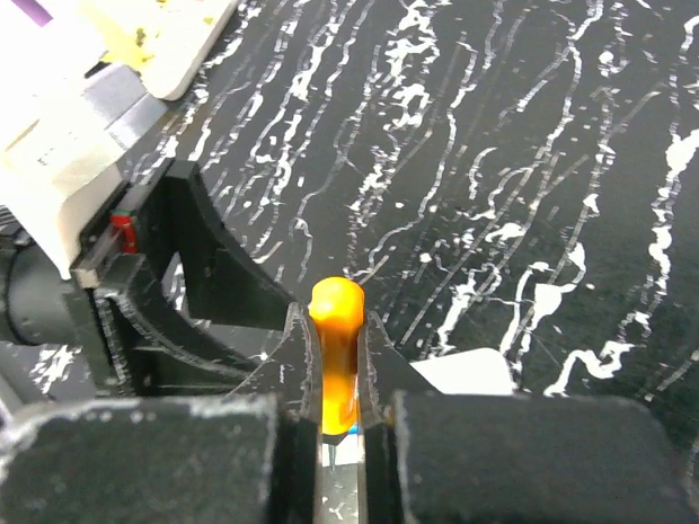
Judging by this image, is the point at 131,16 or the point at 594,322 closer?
the point at 594,322

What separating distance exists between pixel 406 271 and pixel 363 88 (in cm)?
18.2

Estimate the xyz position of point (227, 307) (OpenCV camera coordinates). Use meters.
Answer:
(-0.073, 0.027, 0.265)

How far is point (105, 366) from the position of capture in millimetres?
185

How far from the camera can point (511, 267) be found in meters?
0.262

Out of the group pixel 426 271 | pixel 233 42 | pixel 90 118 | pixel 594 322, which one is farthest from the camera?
pixel 233 42

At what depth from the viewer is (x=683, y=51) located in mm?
258

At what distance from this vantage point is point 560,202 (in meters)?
0.261

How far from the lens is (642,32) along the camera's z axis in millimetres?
275

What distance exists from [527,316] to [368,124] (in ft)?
0.671

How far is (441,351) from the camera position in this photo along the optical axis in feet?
0.866

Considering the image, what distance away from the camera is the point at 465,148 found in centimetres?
30.9

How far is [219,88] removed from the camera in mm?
505

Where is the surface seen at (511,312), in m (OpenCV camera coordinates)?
(0.093, 0.029, 0.252)

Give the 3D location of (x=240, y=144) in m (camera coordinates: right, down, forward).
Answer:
(-0.109, -0.118, 0.444)

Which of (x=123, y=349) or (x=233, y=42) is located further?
(x=233, y=42)

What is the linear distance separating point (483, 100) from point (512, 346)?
17.8cm

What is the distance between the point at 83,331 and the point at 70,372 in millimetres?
326

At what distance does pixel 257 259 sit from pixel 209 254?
12.9cm

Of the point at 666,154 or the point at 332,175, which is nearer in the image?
the point at 666,154

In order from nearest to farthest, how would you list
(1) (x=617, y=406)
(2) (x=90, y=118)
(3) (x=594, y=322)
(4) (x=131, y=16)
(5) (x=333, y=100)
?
(1) (x=617, y=406) < (2) (x=90, y=118) < (3) (x=594, y=322) < (5) (x=333, y=100) < (4) (x=131, y=16)

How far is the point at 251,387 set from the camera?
0.087 metres

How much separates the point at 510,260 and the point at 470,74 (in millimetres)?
156
